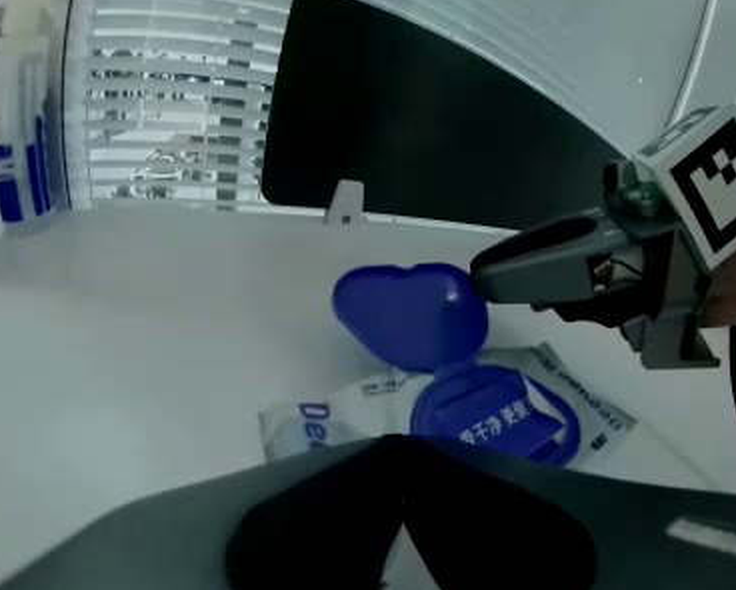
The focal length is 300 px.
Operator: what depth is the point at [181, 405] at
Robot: 13.6 centimeters
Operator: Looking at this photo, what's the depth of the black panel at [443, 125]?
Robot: 34.5 centimeters
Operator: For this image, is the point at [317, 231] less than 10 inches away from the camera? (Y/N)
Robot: N
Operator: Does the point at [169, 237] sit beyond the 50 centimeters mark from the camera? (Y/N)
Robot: N
